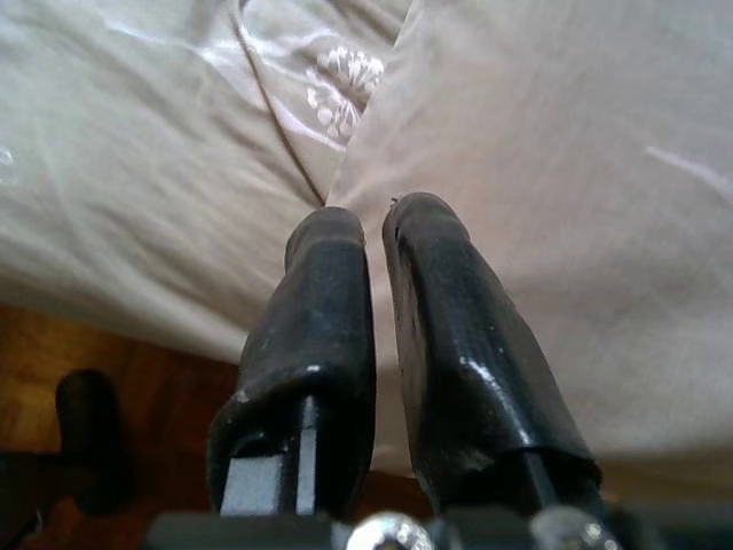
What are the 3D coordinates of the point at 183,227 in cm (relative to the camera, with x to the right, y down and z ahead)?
(-10.6, -2.5, 27.5)

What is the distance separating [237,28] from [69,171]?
136 millimetres

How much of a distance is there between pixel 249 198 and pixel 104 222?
0.09 m

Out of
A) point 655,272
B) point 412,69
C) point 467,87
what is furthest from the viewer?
point 412,69

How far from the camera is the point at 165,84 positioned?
0.29 m

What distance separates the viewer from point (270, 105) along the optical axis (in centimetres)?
27.8

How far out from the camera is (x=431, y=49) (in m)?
0.21

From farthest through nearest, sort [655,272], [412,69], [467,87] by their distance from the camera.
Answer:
[412,69], [467,87], [655,272]

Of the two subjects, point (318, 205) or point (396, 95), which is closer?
point (396, 95)

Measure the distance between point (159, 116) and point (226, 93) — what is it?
0.142ft

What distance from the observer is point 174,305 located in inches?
11.03

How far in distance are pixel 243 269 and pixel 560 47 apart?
195 millimetres

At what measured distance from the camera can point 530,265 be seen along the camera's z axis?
0.17 metres

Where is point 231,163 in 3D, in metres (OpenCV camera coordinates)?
(-0.078, -0.064, 0.278)

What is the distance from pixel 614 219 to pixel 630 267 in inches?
0.68

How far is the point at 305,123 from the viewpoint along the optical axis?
273 mm

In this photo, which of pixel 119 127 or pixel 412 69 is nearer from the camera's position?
pixel 412 69

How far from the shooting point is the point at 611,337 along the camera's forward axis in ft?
0.53

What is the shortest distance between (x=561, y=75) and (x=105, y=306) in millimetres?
276

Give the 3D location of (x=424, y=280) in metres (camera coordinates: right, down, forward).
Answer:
(0.009, 0.002, 0.068)

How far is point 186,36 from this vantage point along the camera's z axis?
291 millimetres

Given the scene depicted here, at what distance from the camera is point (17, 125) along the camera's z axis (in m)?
0.28

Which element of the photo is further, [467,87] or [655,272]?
[467,87]
